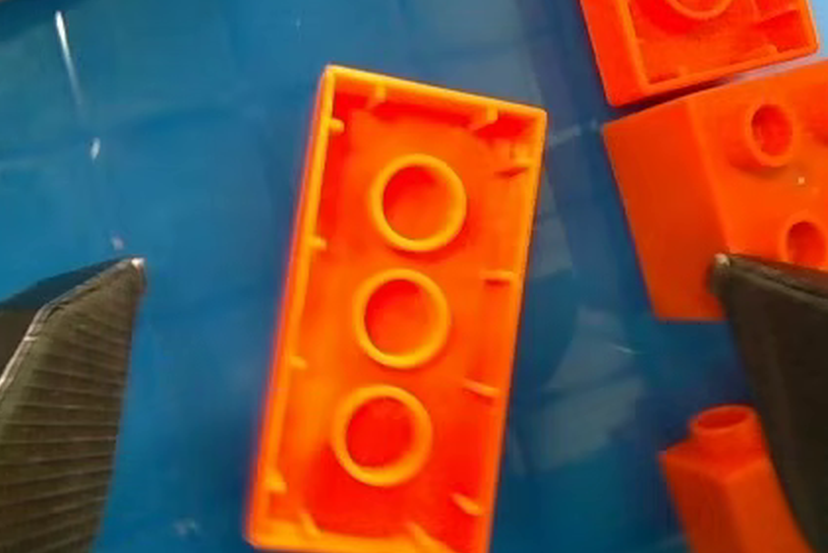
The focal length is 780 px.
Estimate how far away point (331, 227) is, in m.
0.112
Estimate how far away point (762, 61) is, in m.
0.124
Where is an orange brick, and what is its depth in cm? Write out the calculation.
Position in the image: (396, 327)
Edges: (283, 305), (515, 341)
Span in pixels = √((515 - 283)² + (341 - 305)²) = 235 px
Physical span ≈ 3.3 cm
Distance from the camera = focal length · physical span / span in pixels = 780 · 3.3 / 235 = 11.0 cm
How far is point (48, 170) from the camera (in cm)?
11.9
